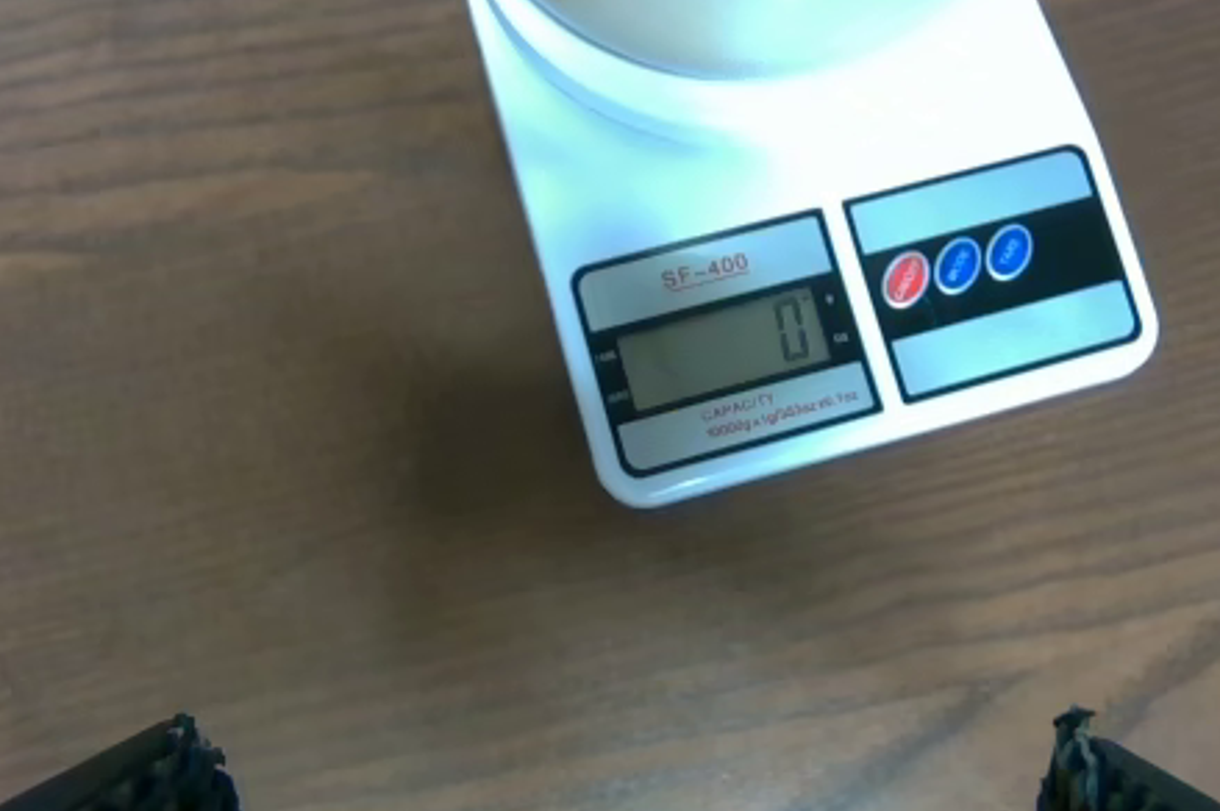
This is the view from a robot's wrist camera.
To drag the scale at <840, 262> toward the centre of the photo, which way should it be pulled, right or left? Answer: left
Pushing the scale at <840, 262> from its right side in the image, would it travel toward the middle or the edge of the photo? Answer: the middle
